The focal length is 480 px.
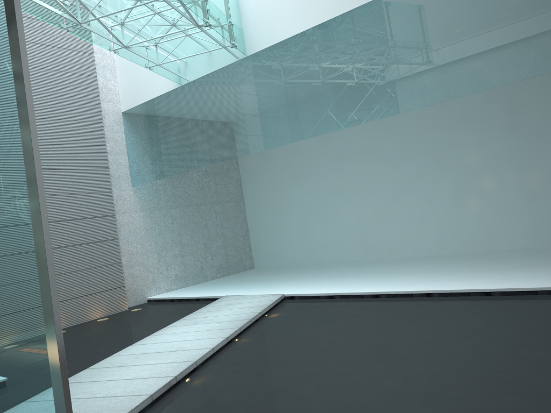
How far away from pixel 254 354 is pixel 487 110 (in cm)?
441

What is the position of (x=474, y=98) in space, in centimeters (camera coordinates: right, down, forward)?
(251, -116, 602)

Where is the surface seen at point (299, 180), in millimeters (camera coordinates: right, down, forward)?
(398, -155, 7750)

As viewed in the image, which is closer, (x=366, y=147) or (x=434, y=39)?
(x=434, y=39)

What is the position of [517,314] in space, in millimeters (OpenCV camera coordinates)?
(1619, 833, 3193)

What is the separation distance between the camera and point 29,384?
85.0 inches

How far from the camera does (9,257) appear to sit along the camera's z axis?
87.4 inches

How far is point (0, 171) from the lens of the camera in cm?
224

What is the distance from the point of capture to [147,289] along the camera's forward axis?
6.68 m

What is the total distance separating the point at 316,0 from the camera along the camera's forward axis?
471 centimetres

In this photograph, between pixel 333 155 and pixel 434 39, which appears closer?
pixel 434 39

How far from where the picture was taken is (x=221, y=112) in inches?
220

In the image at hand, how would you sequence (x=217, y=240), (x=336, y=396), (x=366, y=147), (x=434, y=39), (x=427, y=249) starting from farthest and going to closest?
(x=217, y=240) → (x=366, y=147) → (x=427, y=249) → (x=434, y=39) → (x=336, y=396)

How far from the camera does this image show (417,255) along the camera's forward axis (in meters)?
6.58

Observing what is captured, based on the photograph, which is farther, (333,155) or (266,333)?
(333,155)

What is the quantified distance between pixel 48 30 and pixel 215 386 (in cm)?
512

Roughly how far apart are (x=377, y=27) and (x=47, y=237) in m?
3.43

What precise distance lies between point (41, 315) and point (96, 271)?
13.4 ft

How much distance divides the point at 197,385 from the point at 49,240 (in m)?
1.28

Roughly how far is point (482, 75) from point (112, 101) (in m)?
4.92

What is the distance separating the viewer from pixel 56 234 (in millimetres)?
5605

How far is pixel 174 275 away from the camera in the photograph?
23.2 feet

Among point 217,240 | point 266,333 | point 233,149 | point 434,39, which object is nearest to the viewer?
point 266,333
